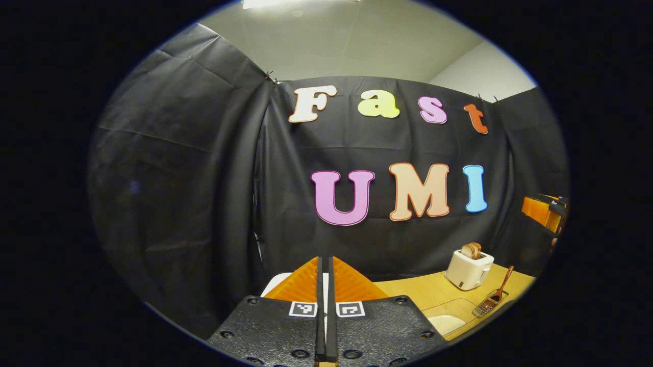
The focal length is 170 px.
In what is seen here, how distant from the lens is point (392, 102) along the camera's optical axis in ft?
2.418

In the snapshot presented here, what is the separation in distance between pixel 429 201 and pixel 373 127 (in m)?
0.496

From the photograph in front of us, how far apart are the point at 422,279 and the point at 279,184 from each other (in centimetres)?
85.2

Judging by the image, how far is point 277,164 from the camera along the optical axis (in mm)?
804

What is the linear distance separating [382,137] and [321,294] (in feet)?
2.590

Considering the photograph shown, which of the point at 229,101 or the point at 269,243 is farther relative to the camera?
the point at 269,243

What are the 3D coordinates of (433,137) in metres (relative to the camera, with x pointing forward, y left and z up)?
(0.678, -0.557, 0.274)

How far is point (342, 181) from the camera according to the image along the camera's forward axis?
75.5 centimetres

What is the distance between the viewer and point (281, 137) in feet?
2.731

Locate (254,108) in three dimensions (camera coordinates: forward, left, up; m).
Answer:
(0.771, 0.404, 0.493)

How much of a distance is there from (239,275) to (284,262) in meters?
0.259

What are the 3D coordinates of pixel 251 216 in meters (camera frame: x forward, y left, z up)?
(0.729, 0.364, -0.180)

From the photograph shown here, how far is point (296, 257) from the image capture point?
0.743 m

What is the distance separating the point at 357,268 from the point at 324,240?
0.236 metres

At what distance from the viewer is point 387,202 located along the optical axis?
0.693 meters

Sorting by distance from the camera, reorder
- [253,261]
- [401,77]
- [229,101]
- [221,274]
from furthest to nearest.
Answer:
[401,77]
[253,261]
[229,101]
[221,274]

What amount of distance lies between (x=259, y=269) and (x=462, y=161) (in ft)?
4.155

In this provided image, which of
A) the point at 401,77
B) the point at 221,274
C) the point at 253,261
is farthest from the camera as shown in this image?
the point at 401,77

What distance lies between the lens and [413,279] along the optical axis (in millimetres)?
512

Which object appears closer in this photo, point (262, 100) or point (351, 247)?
point (351, 247)

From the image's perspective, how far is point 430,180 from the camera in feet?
2.188

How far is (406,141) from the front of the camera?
0.704 m

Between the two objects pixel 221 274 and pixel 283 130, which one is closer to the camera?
pixel 221 274
